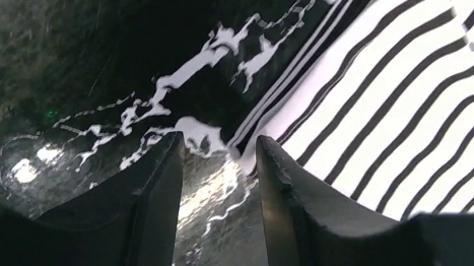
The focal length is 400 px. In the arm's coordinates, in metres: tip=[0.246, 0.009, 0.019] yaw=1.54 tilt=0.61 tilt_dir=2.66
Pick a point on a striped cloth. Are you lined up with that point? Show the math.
Striped cloth: pixel (418, 114)
Where the gripper would land, going straight down: (211, 134)
Error right in the image ≈ 0.100 m
Error up in the image ≈ -0.001 m
Image right, in the arm's axes = (cos(yaw), sin(yaw)) = (cos(1.54), sin(1.54)) = (0.031, 1.000)
Image up, in the arm's axes = (-sin(yaw), cos(yaw)) = (-1.000, 0.031)
Move = error right × image right + error up × image up = 0.100 × (0.031, 1.000) + (-0.001) × (-1.000, 0.031) = (0.004, 0.100) m
Target = tip + move = (0.246, 0.009) + (0.004, 0.100) = (0.250, 0.109) m
Length of the move = √(0.004² + 0.100²) = 0.100 m
Lined up (within 0.02 m)? 0.100 ≥ 0.02, so no
